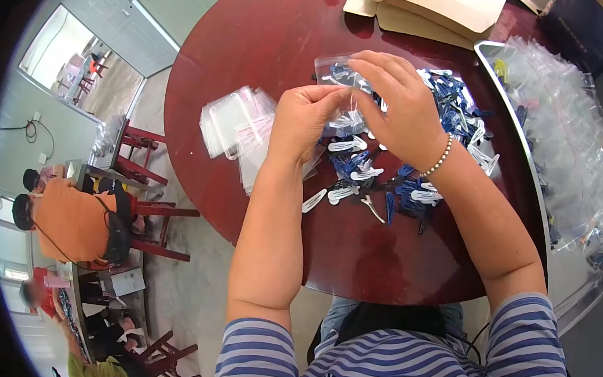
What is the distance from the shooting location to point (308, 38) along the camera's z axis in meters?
0.422

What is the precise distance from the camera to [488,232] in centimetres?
18.2

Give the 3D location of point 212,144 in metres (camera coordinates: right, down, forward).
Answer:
(-0.170, -0.082, 0.397)

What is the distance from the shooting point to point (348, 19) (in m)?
0.423

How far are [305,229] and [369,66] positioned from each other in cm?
23.7

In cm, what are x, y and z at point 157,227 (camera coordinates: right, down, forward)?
(-125.1, 31.7, 163.6)

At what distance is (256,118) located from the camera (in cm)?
39.4

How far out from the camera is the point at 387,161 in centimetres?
31.1

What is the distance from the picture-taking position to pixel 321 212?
0.323m

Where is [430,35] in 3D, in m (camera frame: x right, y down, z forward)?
(0.259, -0.335, 0.342)

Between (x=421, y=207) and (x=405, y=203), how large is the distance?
0.025 metres

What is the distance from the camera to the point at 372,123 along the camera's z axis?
22.1 centimetres

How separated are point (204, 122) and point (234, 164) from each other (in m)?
0.124

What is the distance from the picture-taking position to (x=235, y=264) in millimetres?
268

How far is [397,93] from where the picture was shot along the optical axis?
178mm

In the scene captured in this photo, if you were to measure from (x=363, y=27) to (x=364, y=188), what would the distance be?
15.34 inches
